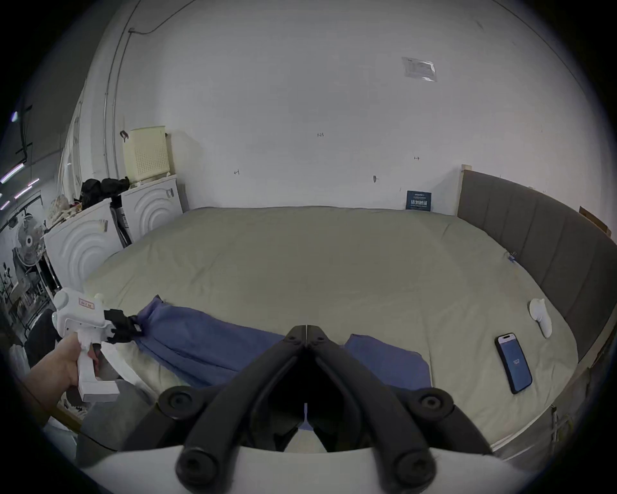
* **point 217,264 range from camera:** 57 centimetres
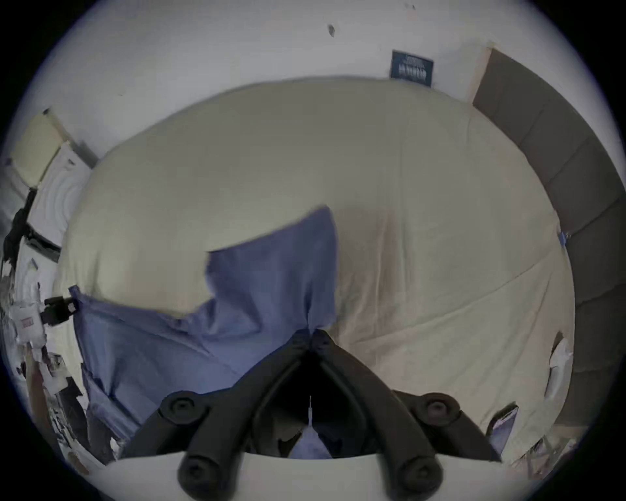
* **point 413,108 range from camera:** 36 centimetres
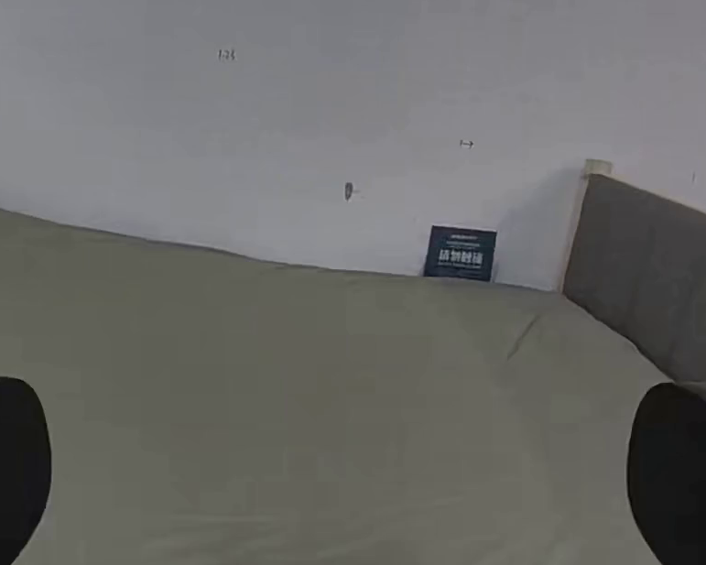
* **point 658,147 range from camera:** 128 centimetres
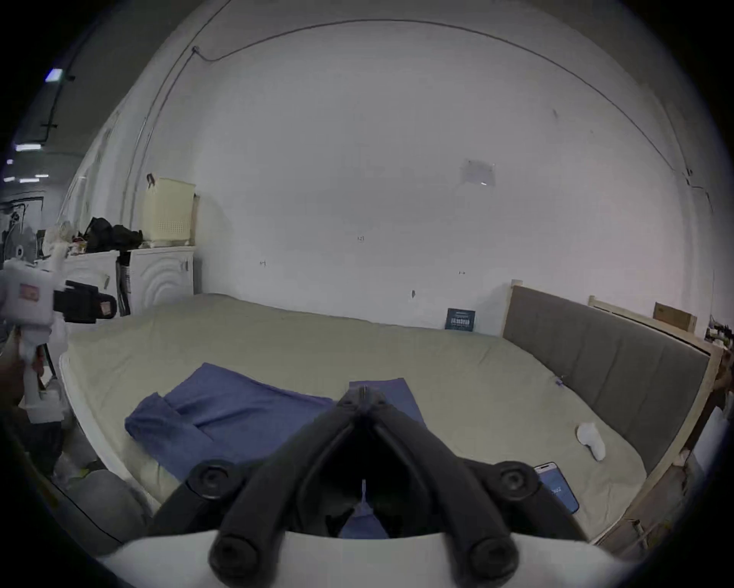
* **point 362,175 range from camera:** 117 centimetres
